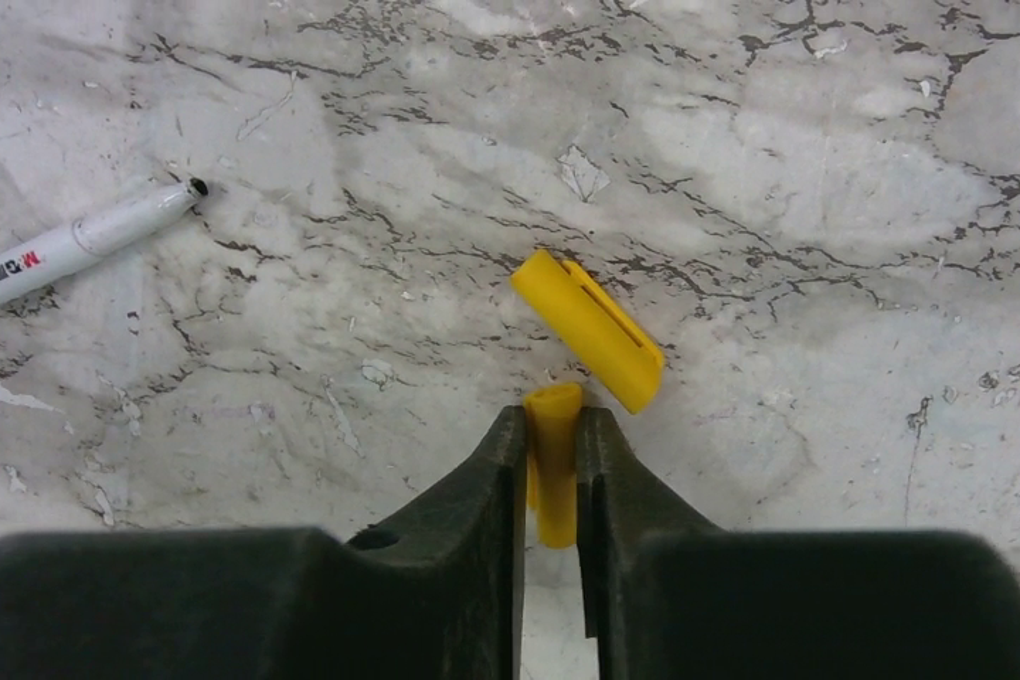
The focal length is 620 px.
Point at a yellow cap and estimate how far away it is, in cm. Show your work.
Pixel: (563, 293)
Endpoints: (530, 259), (655, 391)
Size in the image = sqrt((655 - 530)^2 + (391 - 259)^2) = 182 px
Actual size: about 4.1 cm
Depth = focal length * actual size / size in the image = 620 * 4.1 / 182 = 14.0 cm
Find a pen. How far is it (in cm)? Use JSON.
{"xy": [71, 248], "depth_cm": 13.4}
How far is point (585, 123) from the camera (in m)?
0.130
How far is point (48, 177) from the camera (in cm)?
13.8
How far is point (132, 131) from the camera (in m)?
0.134
